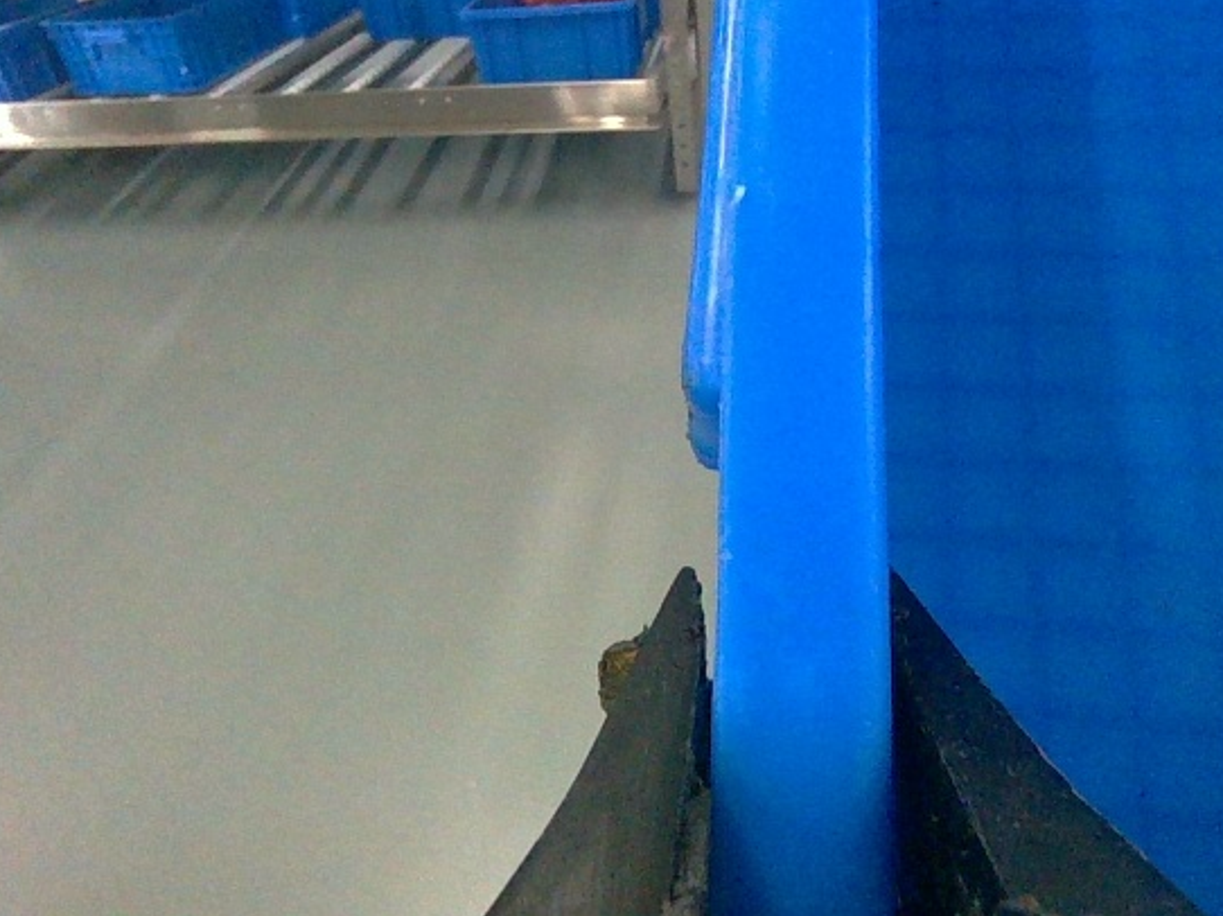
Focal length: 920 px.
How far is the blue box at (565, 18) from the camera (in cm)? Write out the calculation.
Actual size ≈ 34.4 cm
Edge pixels: (466, 23), (650, 15)
Apparent size = √((650 − 466)² + (23 − 15)²) = 184 px
Depth = focal length × actual size ÷ apparent size = 920 × 34.4 ÷ 184 = 172.0 cm
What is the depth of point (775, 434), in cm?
8.3
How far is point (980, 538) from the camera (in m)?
0.234
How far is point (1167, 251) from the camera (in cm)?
25.5
